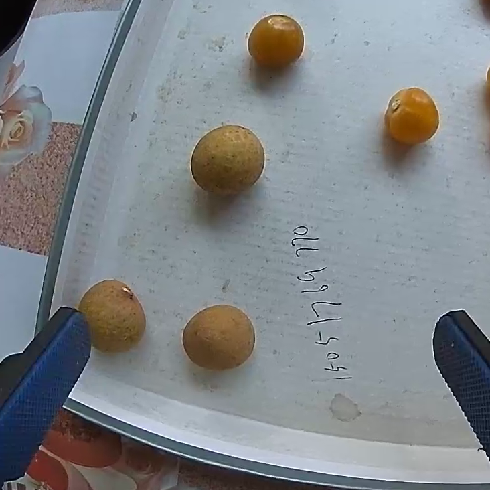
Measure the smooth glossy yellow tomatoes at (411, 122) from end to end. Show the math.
Actual size ≈ 2.2 cm
Opposite edges: (405, 87), (416, 144)
Size in pixels = √((416 − 405)² + (144 − 87)²) = 58 px
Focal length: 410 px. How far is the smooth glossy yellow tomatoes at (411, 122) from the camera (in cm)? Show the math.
Distance from the camera = focal length × actual size ÷ size in pixels = 410 × 2.2 ÷ 58 = 15.6 cm
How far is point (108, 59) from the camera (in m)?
0.149
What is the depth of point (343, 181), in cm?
16.3
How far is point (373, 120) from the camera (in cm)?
16.7
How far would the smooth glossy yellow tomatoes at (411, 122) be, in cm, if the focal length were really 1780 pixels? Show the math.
Distance from the camera = focal length × actual size ÷ size in pixels = 1780 × 2.2 ÷ 58 = 67.5 cm
